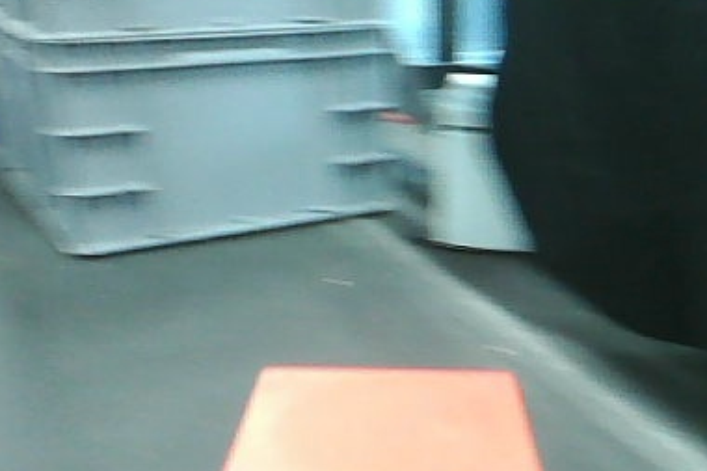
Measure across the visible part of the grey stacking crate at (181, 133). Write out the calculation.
Physical size ≈ 22.7 cm
Endpoints: (177, 241), (186, 33)
Size in pixels = sqrt((186 - 177)^2 + (241 - 33)^2) = 208 px
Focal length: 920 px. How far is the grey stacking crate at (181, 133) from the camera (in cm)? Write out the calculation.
Depth = focal length * physical size / size in pixels = 920 * 22.7 / 208 = 100.4 cm
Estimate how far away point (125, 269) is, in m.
0.98
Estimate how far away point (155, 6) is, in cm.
96.2
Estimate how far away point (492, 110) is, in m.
0.81
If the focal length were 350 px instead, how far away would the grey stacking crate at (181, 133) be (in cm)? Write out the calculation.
Depth = focal length * physical size / size in pixels = 350 * 22.7 / 208 = 38.2 cm
